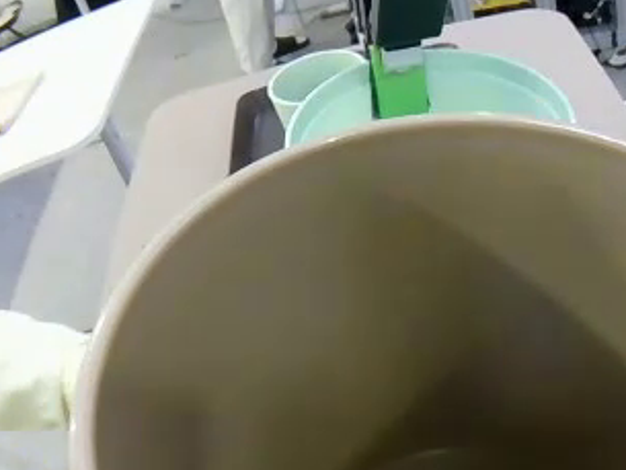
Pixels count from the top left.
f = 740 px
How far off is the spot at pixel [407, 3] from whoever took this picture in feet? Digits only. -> 0.8
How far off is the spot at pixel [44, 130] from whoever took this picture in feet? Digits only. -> 4.0
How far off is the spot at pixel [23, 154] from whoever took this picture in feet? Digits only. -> 3.8
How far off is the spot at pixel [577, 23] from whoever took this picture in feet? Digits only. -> 7.7
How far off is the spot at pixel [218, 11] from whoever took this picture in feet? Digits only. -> 12.6
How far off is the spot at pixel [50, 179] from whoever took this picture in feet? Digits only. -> 9.7
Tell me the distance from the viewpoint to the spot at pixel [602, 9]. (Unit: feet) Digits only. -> 7.7
